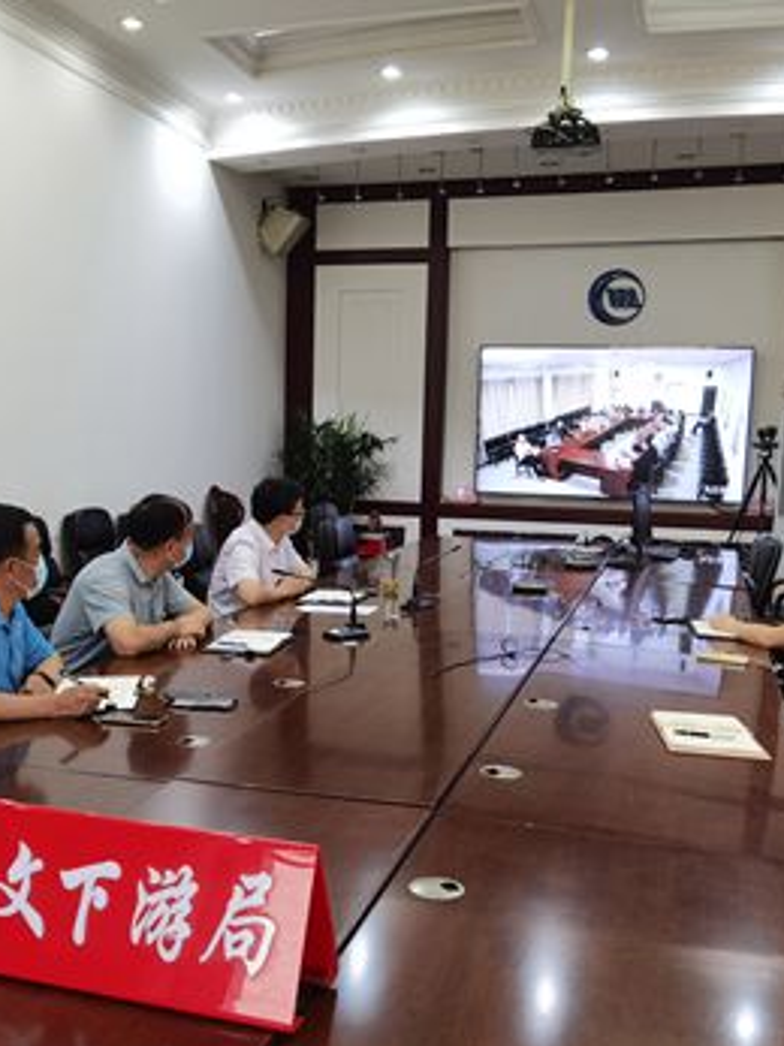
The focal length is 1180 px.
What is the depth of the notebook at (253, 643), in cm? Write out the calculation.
Edges: (207, 643), (287, 643)
Actual size across the view: about 24.9 cm
Apparent size = 287 - 207 = 80 px
Depth = focal length * actual size / apparent size = 1180 * 24.9 / 80 = 367.3 cm
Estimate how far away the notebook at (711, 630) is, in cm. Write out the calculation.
Edges: (690, 626), (734, 633)
Actual size across the view: about 15.1 cm
Apparent size = sqrt((734 - 690)^2 + (633 - 626)^2) = 45 px
Depth = focal length * actual size / apparent size = 1180 * 15.1 / 45 = 396.0 cm
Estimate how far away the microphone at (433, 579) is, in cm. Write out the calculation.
Edges: (446, 538), (414, 613)
Actual size across the view: about 30.3 cm
Apparent size = sqrt((446 - 414)^2 + (613 - 538)^2) = 82 px
Depth = focal length * actual size / apparent size = 1180 * 30.3 / 82 = 436.0 cm
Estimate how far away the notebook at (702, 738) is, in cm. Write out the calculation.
Edges: (650, 713), (769, 759)
Actual size across the view: about 28.9 cm
Apparent size = sqrt((769 - 650)^2 + (759 - 713)^2) = 128 px
Depth = focal length * actual size / apparent size = 1180 * 28.9 / 128 = 266.4 cm
